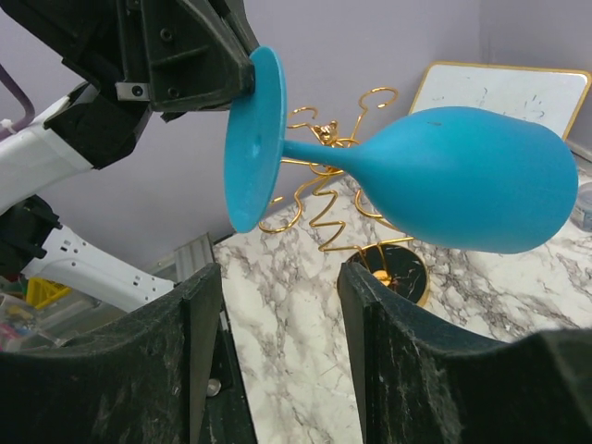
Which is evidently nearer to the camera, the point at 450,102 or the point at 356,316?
the point at 356,316

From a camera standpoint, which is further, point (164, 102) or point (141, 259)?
point (141, 259)

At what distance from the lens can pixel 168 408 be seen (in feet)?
0.27

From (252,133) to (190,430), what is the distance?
11.5cm

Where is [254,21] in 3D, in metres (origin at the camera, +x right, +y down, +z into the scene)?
(-0.074, -0.348, 0.624)

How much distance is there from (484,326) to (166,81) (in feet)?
1.73

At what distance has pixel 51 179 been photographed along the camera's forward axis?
0.36 meters

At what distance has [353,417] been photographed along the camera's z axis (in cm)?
50.5

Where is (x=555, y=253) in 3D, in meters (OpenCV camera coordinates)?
(0.401, 0.047, 0.561)

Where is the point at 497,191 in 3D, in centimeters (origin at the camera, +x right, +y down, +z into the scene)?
(9.1, -1.4, 16.5)

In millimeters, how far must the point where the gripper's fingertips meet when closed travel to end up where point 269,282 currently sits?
579

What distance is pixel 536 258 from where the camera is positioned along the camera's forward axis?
567mm

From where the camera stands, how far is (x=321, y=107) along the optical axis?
2.508ft

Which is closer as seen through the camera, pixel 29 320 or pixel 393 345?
pixel 393 345

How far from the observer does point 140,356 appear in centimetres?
6.9

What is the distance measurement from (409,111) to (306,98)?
233 millimetres

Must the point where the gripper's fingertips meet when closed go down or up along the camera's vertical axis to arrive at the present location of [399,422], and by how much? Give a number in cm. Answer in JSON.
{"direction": "down", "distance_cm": 2.1}

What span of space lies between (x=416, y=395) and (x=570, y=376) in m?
0.03

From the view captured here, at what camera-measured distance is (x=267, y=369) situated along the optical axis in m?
0.60

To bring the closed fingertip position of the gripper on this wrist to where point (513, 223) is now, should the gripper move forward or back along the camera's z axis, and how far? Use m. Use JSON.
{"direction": "forward", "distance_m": 0.027}

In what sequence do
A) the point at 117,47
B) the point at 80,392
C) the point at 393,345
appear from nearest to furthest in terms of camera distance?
the point at 80,392 → the point at 393,345 → the point at 117,47

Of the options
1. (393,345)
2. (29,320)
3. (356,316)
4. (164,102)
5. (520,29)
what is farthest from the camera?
(29,320)

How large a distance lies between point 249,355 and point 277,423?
12.5cm

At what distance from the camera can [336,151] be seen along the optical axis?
16.5 centimetres

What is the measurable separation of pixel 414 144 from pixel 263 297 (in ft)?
1.89

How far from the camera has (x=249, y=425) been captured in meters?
0.55

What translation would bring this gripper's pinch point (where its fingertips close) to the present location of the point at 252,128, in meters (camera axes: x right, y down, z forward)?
(-0.013, -0.060, 0.011)
